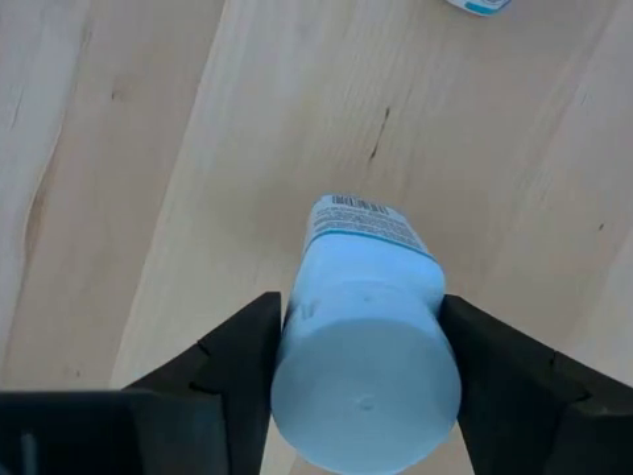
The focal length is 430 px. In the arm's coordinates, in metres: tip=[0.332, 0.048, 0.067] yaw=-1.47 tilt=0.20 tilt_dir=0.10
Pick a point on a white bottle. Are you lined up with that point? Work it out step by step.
White bottle: at (364, 339)
Going straight down, the gripper lands at: (365, 316)
Offset right in the image: about -0.003 m
Offset up in the image: about 0.004 m
Image right, in the arm's axes = (cos(yaw), sin(yaw)) = (cos(-1.47), sin(-1.47)) = (0.101, -0.995)
Image up, in the arm's axes = (-sin(yaw), cos(yaw)) = (0.995, 0.101)
Move = offset right * image right + offset up * image up = -0.003 * (0.101, -0.995) + 0.004 * (0.995, 0.101) = (0.004, 0.003) m
New position = tip + move = (0.332, 0.048) + (0.004, 0.003) = (0.336, 0.051) m
Length of the move = sqrt(0.004^2 + 0.003^2) = 0.005 m
Lined up (within 0.02 m)? 0.005 < 0.02, so yes
